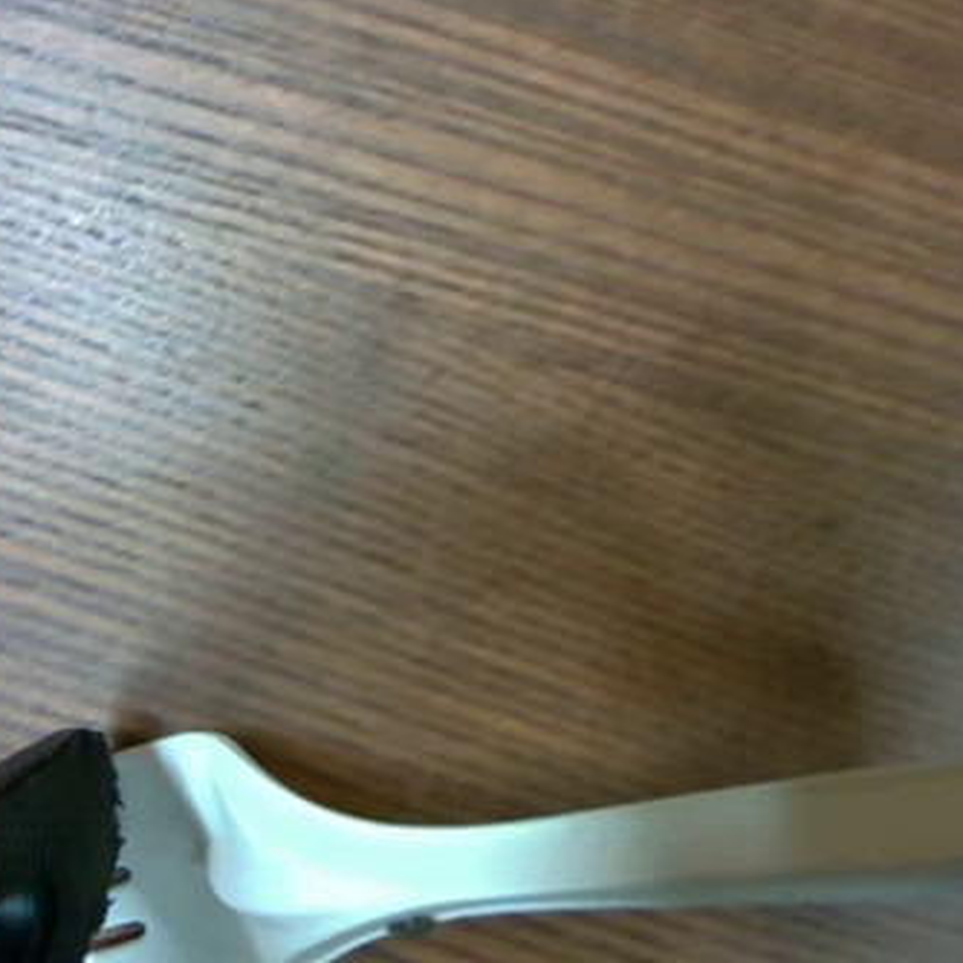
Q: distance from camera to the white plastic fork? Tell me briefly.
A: The white plastic fork sits about 0.102 metres away.
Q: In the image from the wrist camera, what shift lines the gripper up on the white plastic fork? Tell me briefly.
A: Just 0.030 metres to the left and 0.016 metres down.
